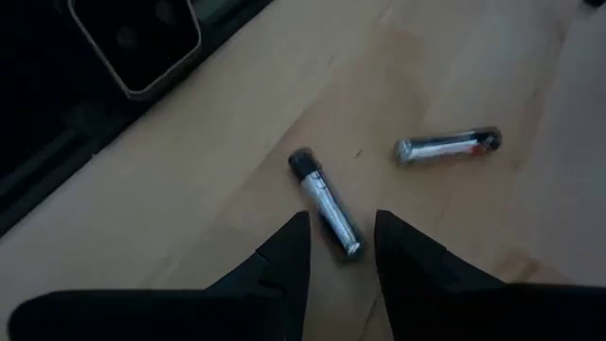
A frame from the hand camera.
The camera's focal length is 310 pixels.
How far forward of the tool tip is the dark battery marked Duracell at pixel x=306, y=167, along the tool axis?
0.014 meters
Left of the end effector or right of it, where's the dark battery marked Duracell at pixel x=306, y=167?
left
camera to the silver battery at pixel x=476, y=141 distance pls
0.124 meters
